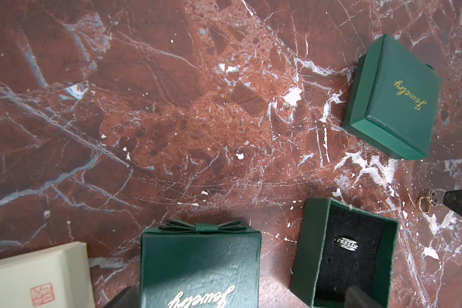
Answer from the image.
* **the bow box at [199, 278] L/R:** Left
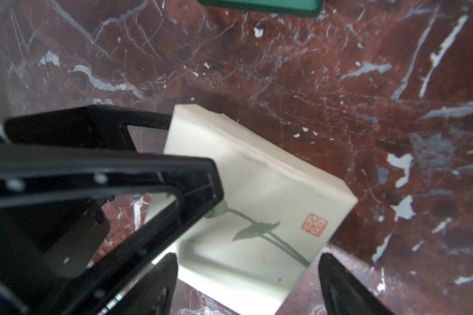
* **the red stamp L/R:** Right
